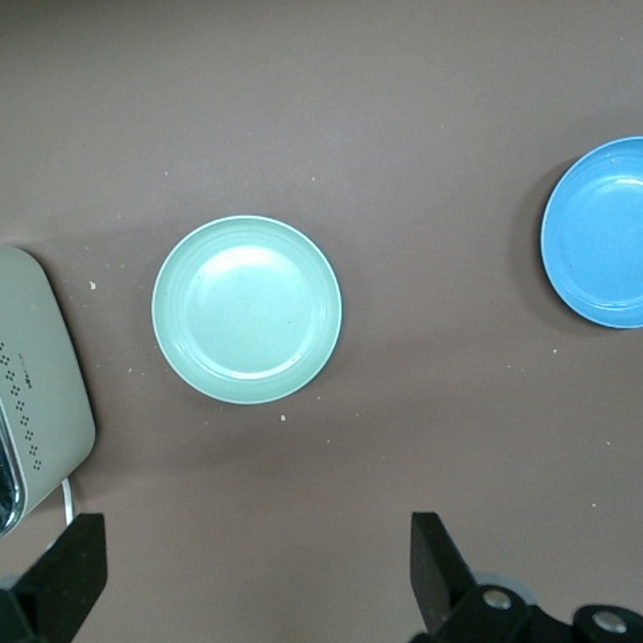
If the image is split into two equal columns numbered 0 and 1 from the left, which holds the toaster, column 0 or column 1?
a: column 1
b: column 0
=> b
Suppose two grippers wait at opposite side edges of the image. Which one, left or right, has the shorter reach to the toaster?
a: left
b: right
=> a
